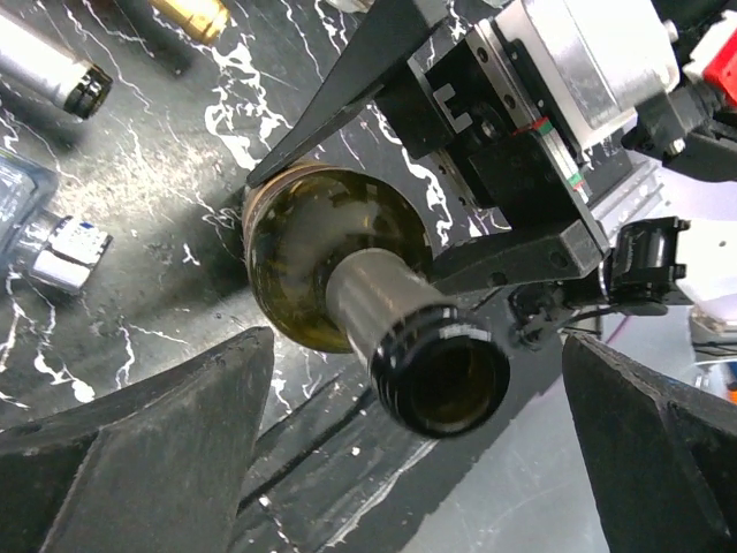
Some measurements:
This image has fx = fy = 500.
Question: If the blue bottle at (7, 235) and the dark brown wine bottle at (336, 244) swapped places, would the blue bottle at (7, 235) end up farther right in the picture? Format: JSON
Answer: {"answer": "yes"}

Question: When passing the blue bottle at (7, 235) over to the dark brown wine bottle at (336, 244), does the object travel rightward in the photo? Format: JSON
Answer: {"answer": "yes"}

